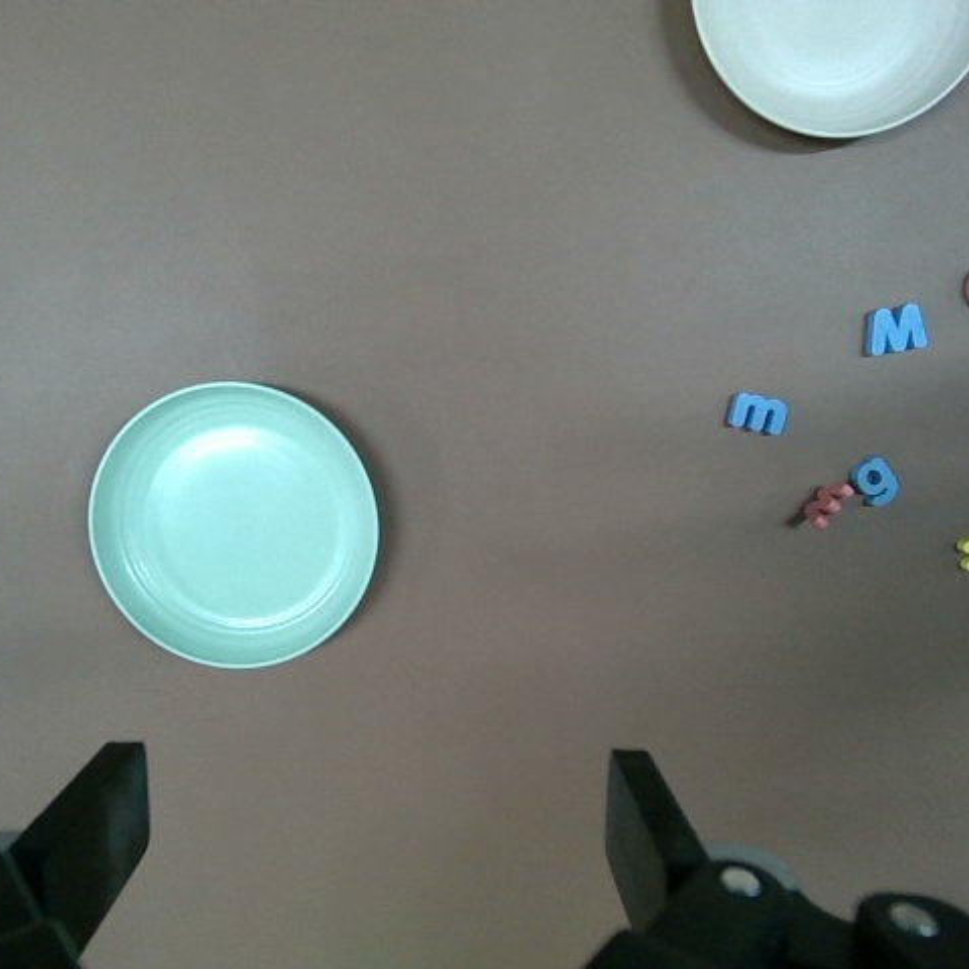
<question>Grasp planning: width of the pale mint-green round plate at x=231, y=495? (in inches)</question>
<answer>7.8</answer>
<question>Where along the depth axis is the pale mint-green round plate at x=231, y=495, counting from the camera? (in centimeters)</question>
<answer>55.3</answer>
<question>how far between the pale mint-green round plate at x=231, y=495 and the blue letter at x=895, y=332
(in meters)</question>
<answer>0.476</answer>
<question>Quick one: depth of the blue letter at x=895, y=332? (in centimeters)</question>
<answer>53.6</answer>
